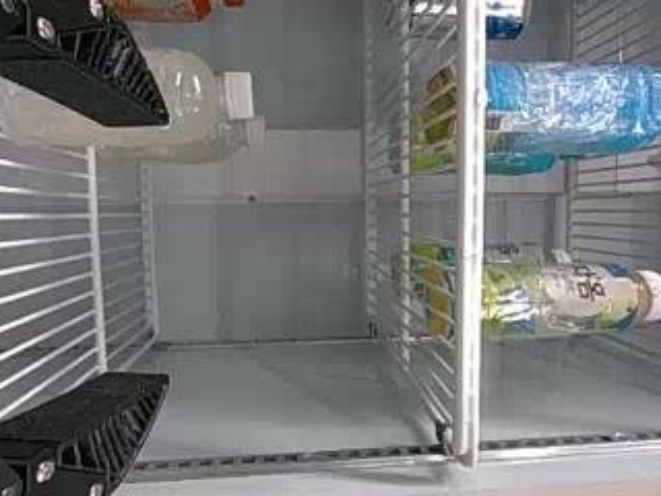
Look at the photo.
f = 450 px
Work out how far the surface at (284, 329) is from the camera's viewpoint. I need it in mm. It's 599 mm away.
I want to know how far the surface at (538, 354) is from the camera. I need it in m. Depth: 0.528 m.
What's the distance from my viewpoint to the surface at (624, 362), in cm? About 49.5 cm from the camera.
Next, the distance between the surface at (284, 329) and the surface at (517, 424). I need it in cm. Approximately 32.4 cm.
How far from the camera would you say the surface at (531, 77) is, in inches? 11.9 in, roughly.
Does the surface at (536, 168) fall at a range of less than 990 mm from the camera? Yes
